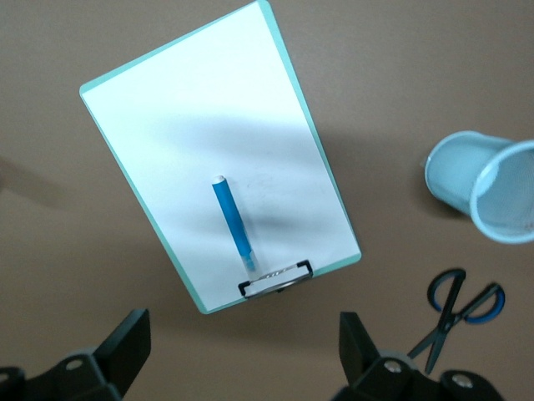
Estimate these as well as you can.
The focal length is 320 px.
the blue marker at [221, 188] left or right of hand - left
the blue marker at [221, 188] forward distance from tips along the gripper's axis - 8.1 inches
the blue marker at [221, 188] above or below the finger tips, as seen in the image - above
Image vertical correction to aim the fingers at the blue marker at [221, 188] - up
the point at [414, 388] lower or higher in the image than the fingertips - lower
